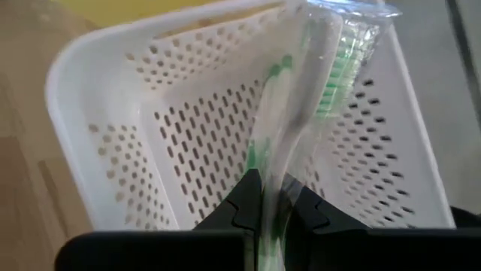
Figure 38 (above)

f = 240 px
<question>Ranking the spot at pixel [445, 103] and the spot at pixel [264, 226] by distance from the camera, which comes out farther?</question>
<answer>the spot at pixel [445, 103]</answer>
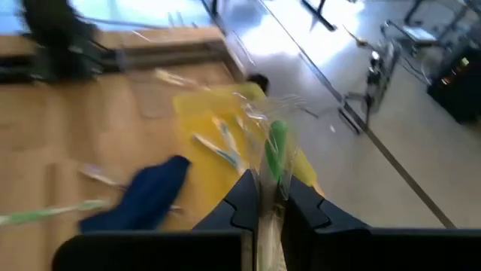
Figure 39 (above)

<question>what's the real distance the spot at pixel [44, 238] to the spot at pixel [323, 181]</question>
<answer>roughly 139.0 centimeters</answer>
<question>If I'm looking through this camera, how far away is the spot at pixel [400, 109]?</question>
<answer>roughly 210.7 centimeters</answer>
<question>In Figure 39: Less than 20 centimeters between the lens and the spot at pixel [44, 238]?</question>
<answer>no</answer>
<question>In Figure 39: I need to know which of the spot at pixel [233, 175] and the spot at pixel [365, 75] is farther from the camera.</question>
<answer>the spot at pixel [365, 75]</answer>
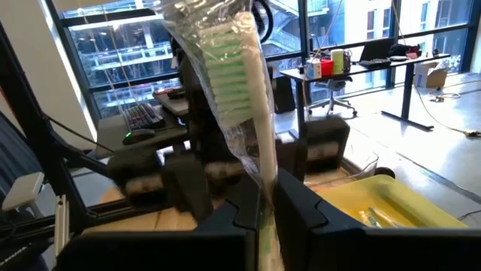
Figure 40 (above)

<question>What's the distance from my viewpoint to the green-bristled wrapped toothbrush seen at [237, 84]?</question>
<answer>roughly 8.6 centimeters</answer>
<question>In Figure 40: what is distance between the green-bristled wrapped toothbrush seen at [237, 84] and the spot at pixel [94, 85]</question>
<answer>roughly 384.8 centimeters</answer>
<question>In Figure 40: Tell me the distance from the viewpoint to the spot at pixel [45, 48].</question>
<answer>roughly 280.4 centimeters</answer>
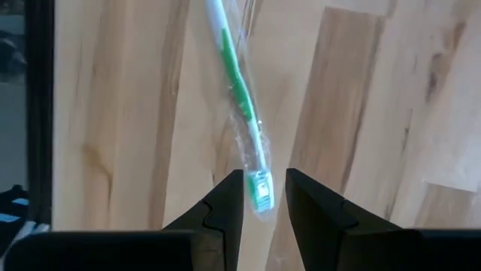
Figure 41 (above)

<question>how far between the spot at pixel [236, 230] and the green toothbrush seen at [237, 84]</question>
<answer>roughly 10.9 centimeters</answer>
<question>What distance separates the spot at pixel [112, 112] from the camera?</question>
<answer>roughly 18.0 centimeters</answer>
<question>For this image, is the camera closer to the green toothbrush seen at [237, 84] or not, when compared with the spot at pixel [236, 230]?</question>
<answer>no</answer>
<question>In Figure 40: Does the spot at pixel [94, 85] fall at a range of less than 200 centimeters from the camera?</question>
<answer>no</answer>
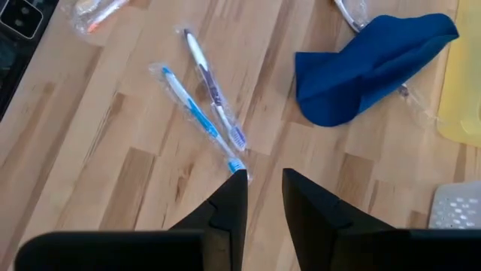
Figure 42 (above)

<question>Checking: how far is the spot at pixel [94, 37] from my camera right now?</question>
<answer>roughly 34.2 centimeters</answer>
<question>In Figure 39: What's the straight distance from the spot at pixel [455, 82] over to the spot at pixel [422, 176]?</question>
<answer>roughly 109.0 centimeters</answer>
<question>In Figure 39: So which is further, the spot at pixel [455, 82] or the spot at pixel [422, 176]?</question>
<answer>the spot at pixel [455, 82]</answer>
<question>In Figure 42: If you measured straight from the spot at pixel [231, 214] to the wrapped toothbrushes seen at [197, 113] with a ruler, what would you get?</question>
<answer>roughly 25.9 centimeters</answer>
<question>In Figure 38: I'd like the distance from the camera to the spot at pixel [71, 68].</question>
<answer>roughly 9.2 centimeters</answer>
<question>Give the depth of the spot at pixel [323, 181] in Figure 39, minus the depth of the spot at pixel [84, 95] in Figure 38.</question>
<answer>139.5 centimeters</answer>
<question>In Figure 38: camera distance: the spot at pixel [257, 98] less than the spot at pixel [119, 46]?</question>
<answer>no</answer>
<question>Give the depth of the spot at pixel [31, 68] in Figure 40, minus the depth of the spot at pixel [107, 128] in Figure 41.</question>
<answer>265.3 centimeters</answer>
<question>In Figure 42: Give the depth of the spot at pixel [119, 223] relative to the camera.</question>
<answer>roughly 29.6 centimeters</answer>
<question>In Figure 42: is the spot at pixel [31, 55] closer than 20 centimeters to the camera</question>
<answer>no</answer>
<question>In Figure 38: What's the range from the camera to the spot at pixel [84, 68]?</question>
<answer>roughly 9.8 centimeters</answer>
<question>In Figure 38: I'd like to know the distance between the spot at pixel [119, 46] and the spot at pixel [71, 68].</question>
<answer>roughly 2.2 centimeters</answer>
